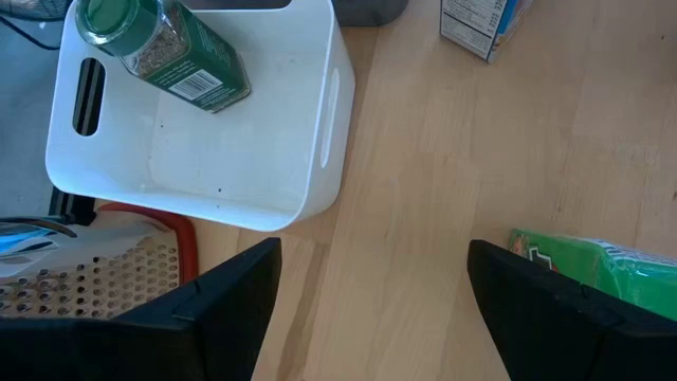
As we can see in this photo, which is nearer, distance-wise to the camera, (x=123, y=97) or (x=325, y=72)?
(x=325, y=72)

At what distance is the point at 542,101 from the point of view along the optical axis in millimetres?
225

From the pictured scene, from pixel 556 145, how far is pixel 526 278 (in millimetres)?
182

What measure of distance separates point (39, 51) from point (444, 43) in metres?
2.037

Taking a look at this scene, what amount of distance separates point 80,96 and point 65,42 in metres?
0.036

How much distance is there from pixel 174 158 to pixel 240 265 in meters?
0.251

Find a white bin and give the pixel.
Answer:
(307,159)

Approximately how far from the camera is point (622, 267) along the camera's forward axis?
105mm

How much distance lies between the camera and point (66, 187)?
226 mm

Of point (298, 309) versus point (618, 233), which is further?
point (298, 309)

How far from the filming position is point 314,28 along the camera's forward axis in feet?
0.730

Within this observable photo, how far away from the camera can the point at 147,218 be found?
285 millimetres

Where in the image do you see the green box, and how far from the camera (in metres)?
(603,273), 0.108 metres

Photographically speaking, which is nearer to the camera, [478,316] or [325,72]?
[325,72]

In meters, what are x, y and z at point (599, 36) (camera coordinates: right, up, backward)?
(0.165, 0.101, -0.218)

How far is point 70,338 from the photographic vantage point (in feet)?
0.115

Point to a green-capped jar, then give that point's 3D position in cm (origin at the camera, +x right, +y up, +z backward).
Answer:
(159, 48), at (-10.6, 8.5, -19.7)

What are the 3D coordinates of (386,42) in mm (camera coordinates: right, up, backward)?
(34, 113, -255)

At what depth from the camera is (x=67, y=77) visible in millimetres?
239

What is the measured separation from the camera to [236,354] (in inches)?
2.92
